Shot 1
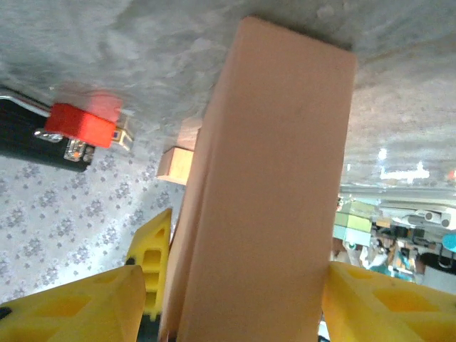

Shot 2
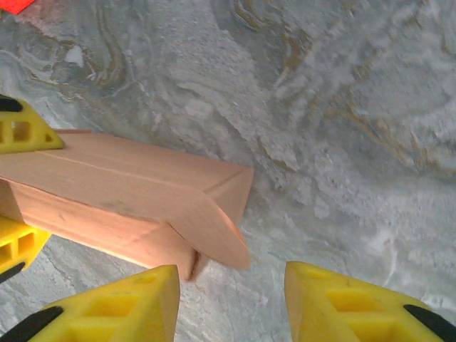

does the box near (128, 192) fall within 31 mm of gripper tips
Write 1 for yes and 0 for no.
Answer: 0
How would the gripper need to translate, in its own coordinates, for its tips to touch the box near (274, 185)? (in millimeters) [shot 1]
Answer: right 12 mm / up 33 mm / forward 3 mm
